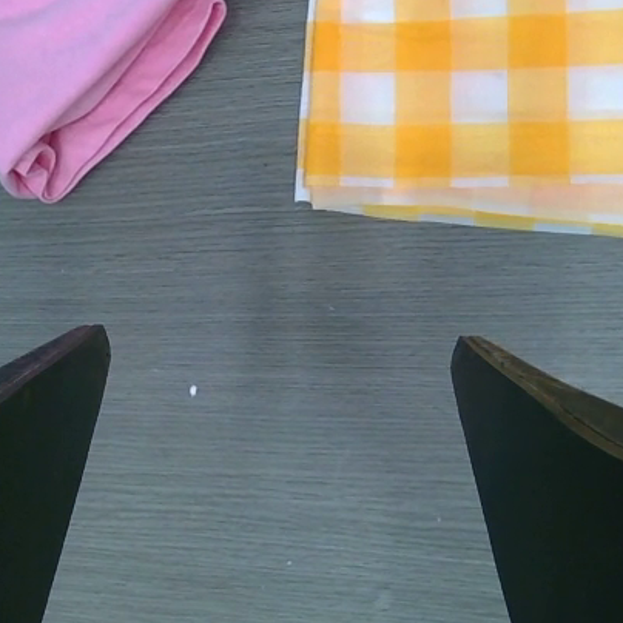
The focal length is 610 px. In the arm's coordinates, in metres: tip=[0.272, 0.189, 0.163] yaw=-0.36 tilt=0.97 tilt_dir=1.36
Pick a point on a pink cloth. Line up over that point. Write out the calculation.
Pink cloth: pixel (47, 25)
Where the gripper would land: (346, 338)
Offset right in the picture ~ -0.147 m
Offset up in the picture ~ 0.156 m
Picture right, in the arm's axes = (cos(yaw), sin(yaw)) = (cos(-0.36), sin(-0.36)) = (0.936, -0.352)
Picture up, in the arm's axes = (-sin(yaw), cos(yaw)) = (0.352, 0.936)
Move = offset right * picture right + offset up * picture up = -0.147 * (0.936, -0.352) + 0.156 * (0.352, 0.936) = (-0.083, 0.198) m
New position = tip + move = (0.272, 0.189) + (-0.083, 0.198) = (0.189, 0.387) m
Distance to move = sqrt((-0.083)**2 + 0.198**2) = 0.215 m
Lined up already (within 0.02 m)? 0.215 >= 0.02, so no
